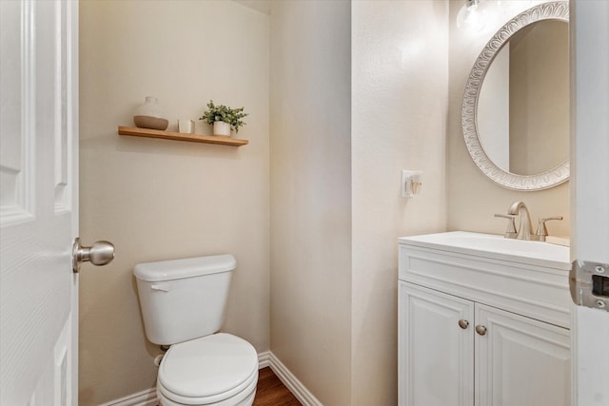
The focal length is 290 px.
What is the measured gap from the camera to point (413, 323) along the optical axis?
1.20 m

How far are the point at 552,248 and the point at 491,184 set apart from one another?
435mm

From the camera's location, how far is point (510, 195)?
1323mm

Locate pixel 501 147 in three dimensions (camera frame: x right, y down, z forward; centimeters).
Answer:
(92, -26, 135)

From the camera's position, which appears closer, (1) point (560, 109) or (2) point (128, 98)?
(1) point (560, 109)

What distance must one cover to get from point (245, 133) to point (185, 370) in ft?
4.19

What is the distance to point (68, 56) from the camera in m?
0.56

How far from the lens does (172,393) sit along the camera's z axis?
1030 mm

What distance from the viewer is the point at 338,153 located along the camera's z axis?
1285 mm

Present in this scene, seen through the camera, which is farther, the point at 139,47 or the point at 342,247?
the point at 139,47

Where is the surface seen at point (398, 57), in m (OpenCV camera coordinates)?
(0.44, -0.69, 1.37)

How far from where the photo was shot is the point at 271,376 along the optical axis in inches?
70.1

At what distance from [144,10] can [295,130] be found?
99cm

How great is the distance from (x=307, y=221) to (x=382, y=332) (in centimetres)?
63

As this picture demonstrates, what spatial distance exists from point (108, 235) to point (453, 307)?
1.57 metres

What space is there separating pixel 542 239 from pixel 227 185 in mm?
1550

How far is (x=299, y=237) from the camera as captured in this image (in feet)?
5.19

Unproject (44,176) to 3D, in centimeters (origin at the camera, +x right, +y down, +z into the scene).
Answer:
(-32, -3, 36)

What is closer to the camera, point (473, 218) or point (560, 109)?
point (560, 109)

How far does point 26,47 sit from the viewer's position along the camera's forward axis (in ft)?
0.99

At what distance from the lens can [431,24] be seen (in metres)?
1.50
